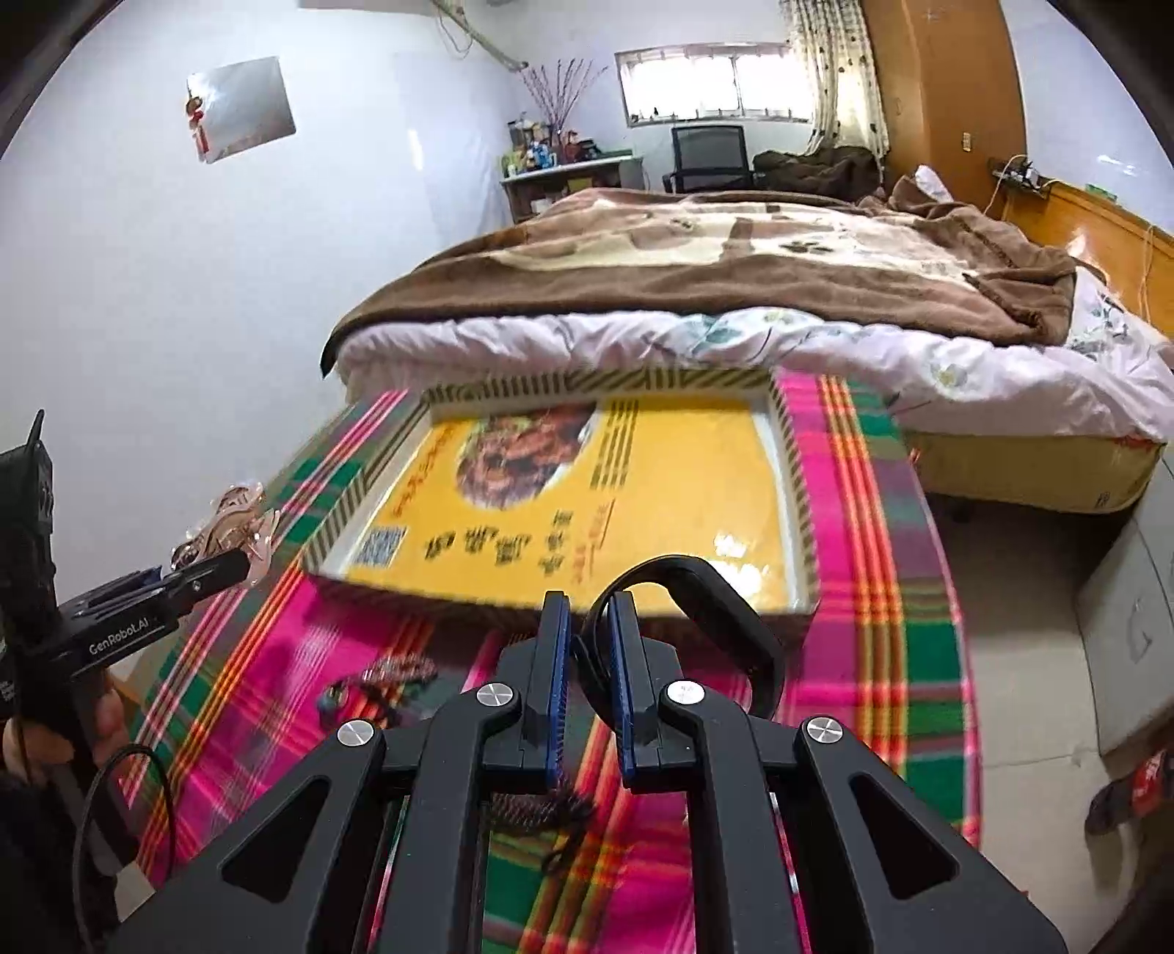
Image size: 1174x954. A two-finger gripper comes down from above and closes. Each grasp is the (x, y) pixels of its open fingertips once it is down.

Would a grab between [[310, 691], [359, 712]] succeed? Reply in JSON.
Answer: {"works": true}

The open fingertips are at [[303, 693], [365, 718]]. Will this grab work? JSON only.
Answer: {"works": true}

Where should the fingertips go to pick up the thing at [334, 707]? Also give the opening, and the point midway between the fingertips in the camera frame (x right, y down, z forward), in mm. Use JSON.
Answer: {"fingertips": [[313, 693], [354, 715]], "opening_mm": 41, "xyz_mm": [-151, 127, 220]}

